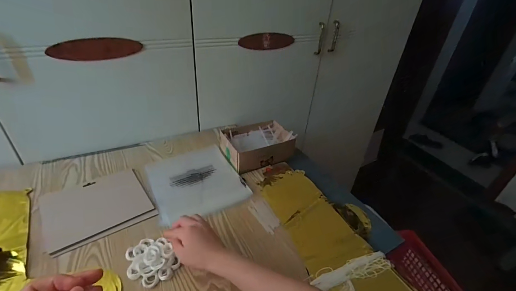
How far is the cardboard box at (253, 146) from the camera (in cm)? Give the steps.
Opposite edges: (220, 149), (297, 135)
Real span: about 22.2 cm
Span in pixels = sqrt((297 - 220)^2 + (149 - 135)^2) = 78 px
Focal length: about 260 px
Distance = focal length * real span / span in pixels = 260 * 22.2 / 78 = 74.0 cm
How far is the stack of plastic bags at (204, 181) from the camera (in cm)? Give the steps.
Opposite edges: (160, 222), (252, 192)
Real span: about 24.6 cm
Span in pixels = sqrt((252 - 160)^2 + (222 - 192)^2) = 97 px
Distance = focal length * real span / span in pixels = 260 * 24.6 / 97 = 65.9 cm
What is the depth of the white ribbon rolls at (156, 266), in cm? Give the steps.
Opposite edges: (126, 274), (173, 251)
Real span: about 9.5 cm
Span in pixels = sqrt((173 - 126)^2 + (274 - 251)^2) = 52 px
Distance = focal length * real span / span in pixels = 260 * 9.5 / 52 = 47.5 cm
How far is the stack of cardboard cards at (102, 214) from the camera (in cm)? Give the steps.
Opposite edges: (41, 229), (142, 185)
Real span: about 23.7 cm
Span in pixels = sqrt((142 - 41)^2 + (229 - 185)^2) = 110 px
Distance = focal length * real span / span in pixels = 260 * 23.7 / 110 = 56.0 cm
